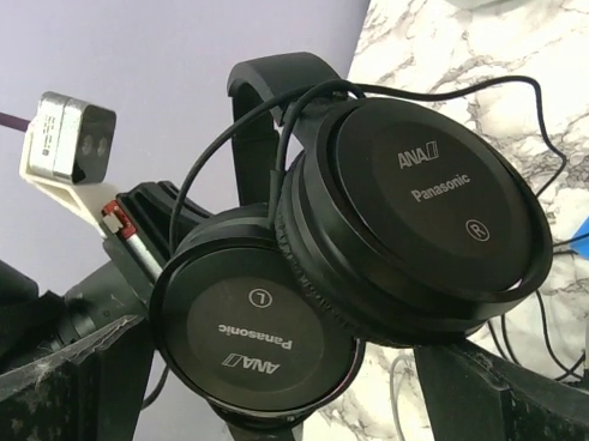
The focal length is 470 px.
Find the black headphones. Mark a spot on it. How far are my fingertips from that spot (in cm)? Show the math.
Where the fingertips would meet: pixel (276, 332), depth ≈ 14.9 cm
Black headphones: pixel (400, 236), depth ≈ 10.4 cm
Ahead = object depth - fingertip depth = 10.4 - 14.9 = -4.5 cm
Right of the fingertips ≈ 2.9 cm
Down from the fingertips ≈ -2.7 cm
Straight-line distance = sqrt(ahead^2 + right^2 + down^2) = sqrt((-4.5)^2 + 2.9^2 + (-2.7)^2) = 6.0 cm
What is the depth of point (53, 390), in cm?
9.3
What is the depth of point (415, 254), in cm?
10.3
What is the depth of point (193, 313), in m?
0.142
